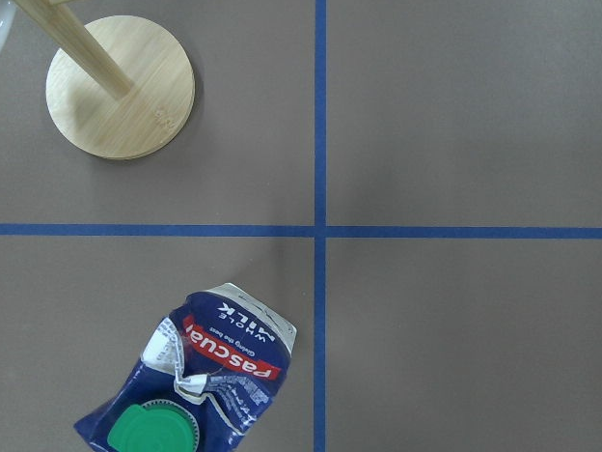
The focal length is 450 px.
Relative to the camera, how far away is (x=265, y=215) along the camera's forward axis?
393 millimetres

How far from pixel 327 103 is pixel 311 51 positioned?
1.98 inches

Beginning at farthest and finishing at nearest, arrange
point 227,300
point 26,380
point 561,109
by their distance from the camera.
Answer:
point 561,109 > point 26,380 > point 227,300

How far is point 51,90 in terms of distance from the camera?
38.9 cm

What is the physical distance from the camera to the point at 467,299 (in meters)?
0.388

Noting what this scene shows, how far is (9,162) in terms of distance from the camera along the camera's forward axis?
0.394m

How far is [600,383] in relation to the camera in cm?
38.3

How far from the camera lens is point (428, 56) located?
0.407 meters

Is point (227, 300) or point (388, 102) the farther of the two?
point (388, 102)

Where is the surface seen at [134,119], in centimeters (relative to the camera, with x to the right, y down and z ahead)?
(-14.3, -9.2, 38.7)

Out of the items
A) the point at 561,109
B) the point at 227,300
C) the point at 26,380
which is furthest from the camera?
the point at 561,109

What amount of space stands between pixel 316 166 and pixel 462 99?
144mm

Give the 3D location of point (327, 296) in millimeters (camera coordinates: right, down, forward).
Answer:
(23, 60, 387)

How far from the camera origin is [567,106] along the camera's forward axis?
0.404 metres

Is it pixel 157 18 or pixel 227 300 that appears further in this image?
pixel 157 18

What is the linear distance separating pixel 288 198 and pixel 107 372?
8.42 inches

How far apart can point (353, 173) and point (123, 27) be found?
9.40 inches

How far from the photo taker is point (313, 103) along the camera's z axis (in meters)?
0.402

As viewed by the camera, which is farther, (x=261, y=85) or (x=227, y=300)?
(x=261, y=85)

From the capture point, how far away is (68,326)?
1.254ft

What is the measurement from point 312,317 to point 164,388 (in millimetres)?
203

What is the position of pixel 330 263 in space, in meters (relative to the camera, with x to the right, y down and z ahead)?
(0.026, 0.032, 0.389)

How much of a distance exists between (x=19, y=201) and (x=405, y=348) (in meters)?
0.359
